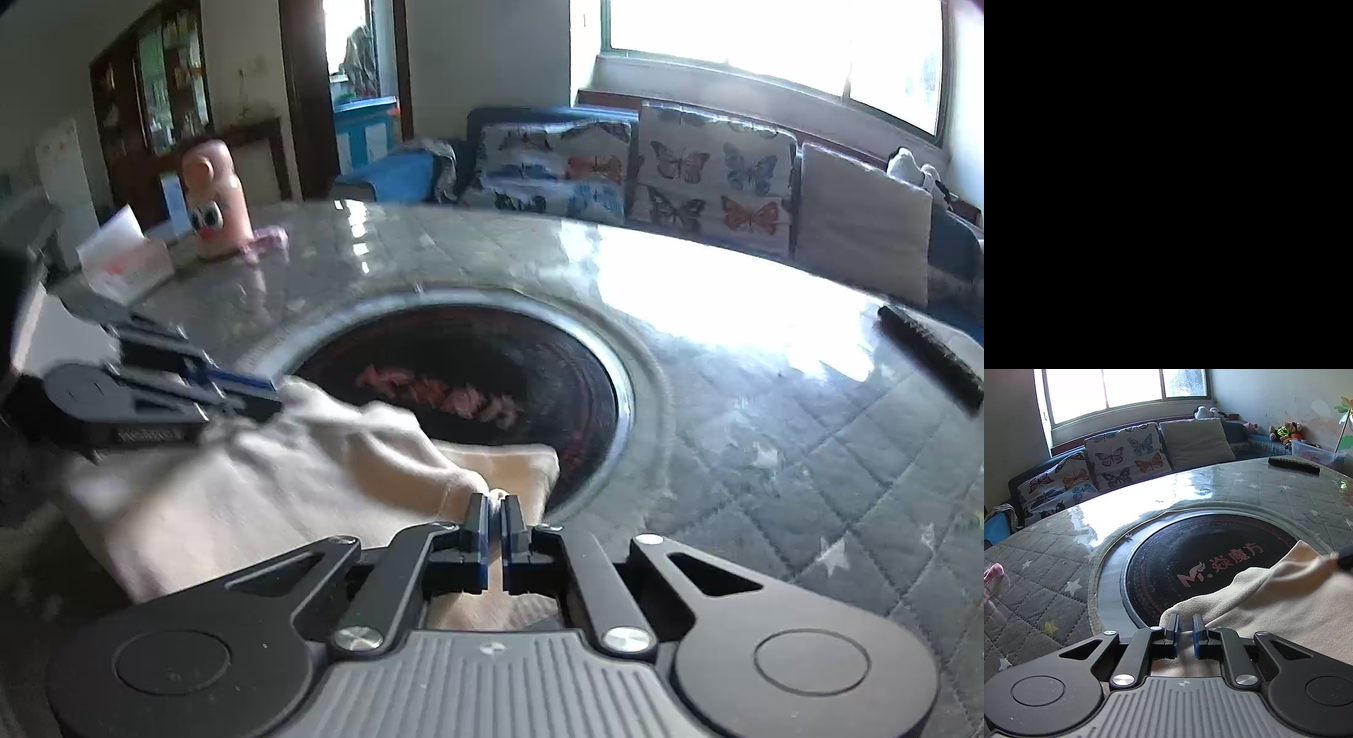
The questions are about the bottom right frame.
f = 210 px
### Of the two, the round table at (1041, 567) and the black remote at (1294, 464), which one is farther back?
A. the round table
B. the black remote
B

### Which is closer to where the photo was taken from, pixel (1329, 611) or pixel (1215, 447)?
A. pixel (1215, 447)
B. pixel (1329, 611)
B

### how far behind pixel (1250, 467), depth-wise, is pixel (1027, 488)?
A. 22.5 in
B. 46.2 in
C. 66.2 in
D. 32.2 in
D

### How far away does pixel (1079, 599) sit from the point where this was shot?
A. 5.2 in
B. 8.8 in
B

